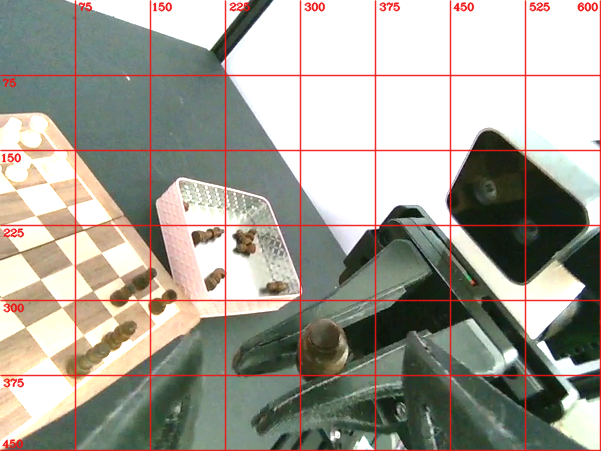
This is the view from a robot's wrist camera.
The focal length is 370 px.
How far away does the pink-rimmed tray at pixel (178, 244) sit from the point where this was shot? 437 mm
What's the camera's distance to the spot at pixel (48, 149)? 377 mm
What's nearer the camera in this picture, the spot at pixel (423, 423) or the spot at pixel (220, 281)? the spot at pixel (423, 423)
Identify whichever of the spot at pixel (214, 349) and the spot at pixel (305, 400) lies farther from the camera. the spot at pixel (214, 349)
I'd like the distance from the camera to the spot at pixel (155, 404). 66 mm
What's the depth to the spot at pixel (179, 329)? 382 mm
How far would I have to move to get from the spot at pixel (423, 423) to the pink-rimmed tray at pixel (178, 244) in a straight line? 397 mm
